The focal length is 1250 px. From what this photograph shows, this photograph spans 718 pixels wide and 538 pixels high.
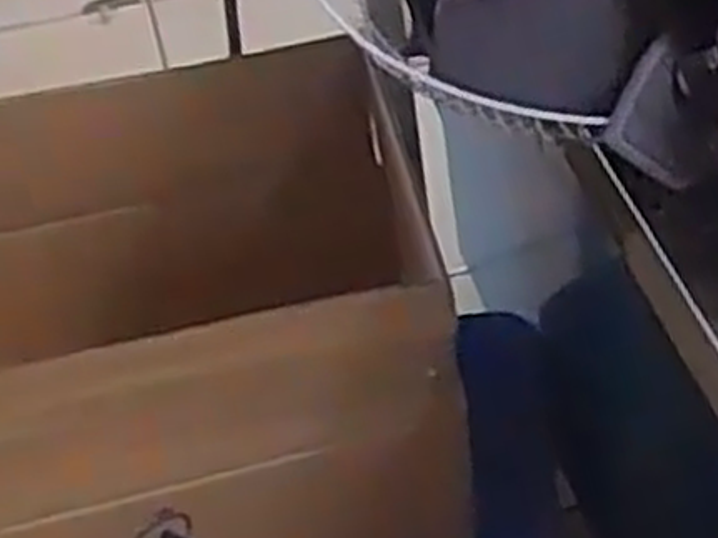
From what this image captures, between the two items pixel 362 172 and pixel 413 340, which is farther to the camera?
pixel 362 172

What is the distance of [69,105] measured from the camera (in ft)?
3.322

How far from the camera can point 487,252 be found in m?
1.690

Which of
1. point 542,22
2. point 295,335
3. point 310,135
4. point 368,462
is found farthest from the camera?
point 310,135

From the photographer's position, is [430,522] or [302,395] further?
[430,522]

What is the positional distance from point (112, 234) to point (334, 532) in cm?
31.7

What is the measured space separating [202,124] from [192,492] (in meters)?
0.304

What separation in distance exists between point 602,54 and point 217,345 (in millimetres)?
324

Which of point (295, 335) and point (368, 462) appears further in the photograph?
point (368, 462)

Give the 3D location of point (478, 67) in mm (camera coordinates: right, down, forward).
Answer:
(63, -106, 655)

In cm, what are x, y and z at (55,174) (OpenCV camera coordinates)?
(-23.8, -7.8, 106.2)

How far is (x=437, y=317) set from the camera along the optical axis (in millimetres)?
827

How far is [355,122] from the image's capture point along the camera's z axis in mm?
1067

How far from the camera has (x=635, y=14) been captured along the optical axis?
608 mm

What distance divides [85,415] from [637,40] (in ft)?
1.435

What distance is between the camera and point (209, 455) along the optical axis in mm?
891

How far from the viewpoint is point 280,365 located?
84.2cm

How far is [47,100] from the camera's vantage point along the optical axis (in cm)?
101.3

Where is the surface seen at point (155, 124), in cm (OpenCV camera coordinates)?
(-15.9, -11.7, 104.4)

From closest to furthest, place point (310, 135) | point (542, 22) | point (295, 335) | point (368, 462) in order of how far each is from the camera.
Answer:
point (542, 22)
point (295, 335)
point (368, 462)
point (310, 135)

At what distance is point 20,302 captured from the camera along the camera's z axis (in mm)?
1133

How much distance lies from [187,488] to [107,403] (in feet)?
0.354

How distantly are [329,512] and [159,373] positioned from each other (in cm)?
21.2
